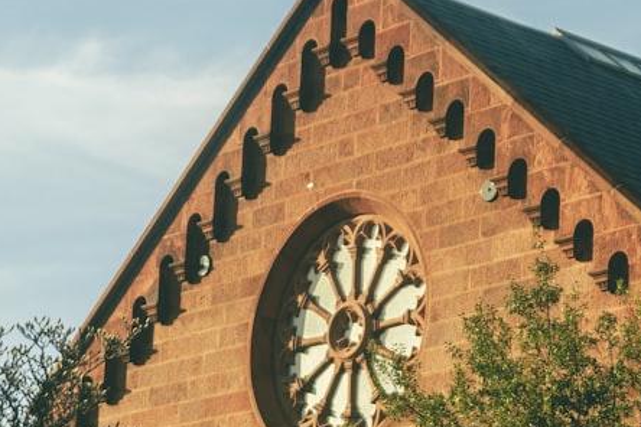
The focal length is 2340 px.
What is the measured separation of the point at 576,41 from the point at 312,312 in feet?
26.2

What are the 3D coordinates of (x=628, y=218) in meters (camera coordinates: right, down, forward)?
(4.36, 0.07, 32.95)

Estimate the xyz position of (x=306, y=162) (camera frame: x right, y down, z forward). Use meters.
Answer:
(-0.23, -0.87, 39.78)

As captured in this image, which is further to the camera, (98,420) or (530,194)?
(98,420)

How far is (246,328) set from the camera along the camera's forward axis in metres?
39.8

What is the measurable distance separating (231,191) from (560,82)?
20.2 feet

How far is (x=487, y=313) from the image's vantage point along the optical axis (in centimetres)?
3291

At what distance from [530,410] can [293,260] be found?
11524 mm

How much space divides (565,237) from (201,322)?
928 cm

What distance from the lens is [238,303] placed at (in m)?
40.2

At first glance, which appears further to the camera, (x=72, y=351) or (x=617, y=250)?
(x=72, y=351)

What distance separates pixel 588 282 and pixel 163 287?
1053cm

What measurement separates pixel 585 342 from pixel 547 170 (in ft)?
17.7

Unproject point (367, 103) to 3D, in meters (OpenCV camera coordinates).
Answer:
(0.78, -1.83, 38.71)

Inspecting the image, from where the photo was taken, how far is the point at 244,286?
40178 millimetres

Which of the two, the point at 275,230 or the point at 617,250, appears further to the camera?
the point at 275,230

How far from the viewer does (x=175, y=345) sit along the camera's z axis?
41.2m

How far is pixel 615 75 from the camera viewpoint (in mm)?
42000

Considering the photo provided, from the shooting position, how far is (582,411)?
1136 inches

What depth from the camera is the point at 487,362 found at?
2925 cm

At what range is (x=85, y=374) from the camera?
4081 centimetres
